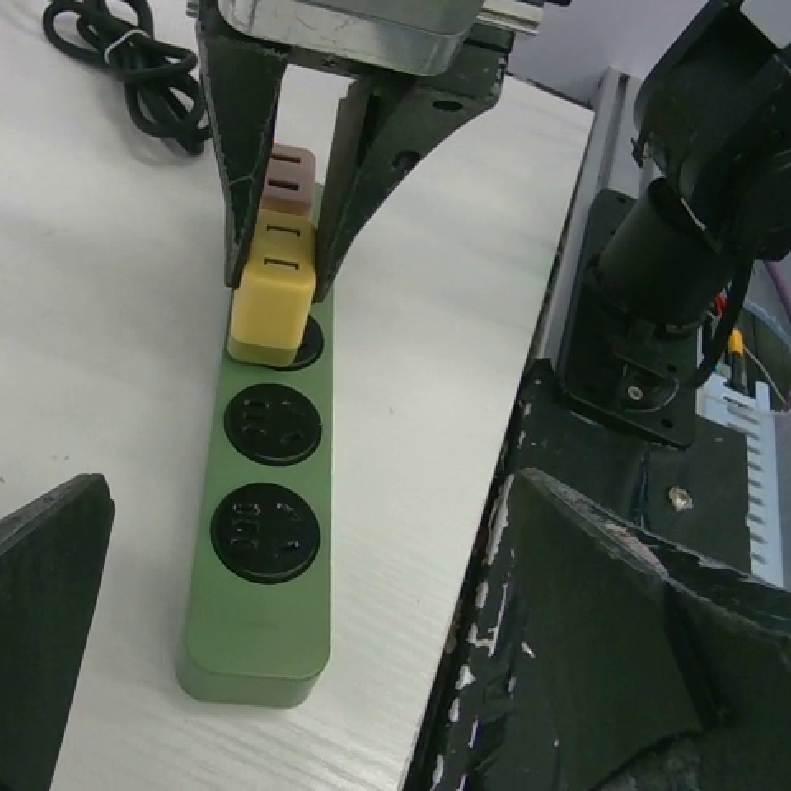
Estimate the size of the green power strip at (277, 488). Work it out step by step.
Real span: about 12.3 cm
Edges: (247, 705), (294, 370)
Apparent span = sqrt((294 - 247)^2 + (705 - 370)^2) = 338 px
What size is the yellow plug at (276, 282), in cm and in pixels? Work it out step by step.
Real span: about 5.7 cm
Edges: (256, 363), (293, 216)
Apparent span = sqrt((293 - 256)^2 + (363 - 216)^2) = 152 px
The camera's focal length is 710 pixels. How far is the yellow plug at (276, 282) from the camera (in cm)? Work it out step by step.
Depth = focal length * real span / apparent span = 710 * 5.7 / 152 = 26.6 cm
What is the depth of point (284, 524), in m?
0.240
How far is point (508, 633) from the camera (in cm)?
26.8
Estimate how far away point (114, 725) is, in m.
0.220
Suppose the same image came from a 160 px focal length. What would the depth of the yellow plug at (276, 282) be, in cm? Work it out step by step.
Depth = focal length * real span / apparent span = 160 * 5.7 / 152 = 6.0 cm
